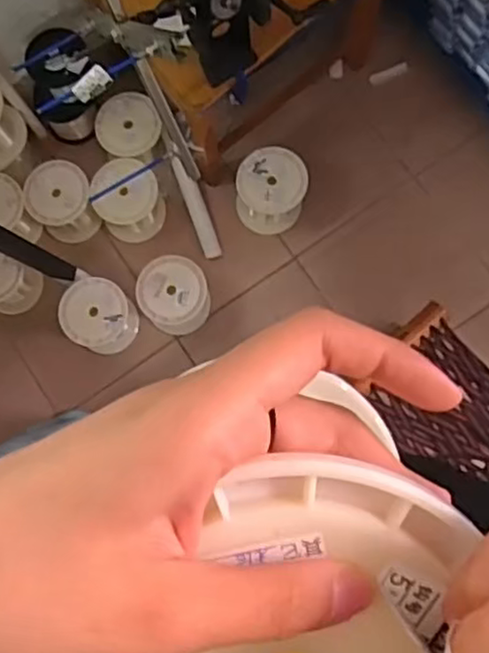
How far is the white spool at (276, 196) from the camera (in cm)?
132.2
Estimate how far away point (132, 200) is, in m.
1.295
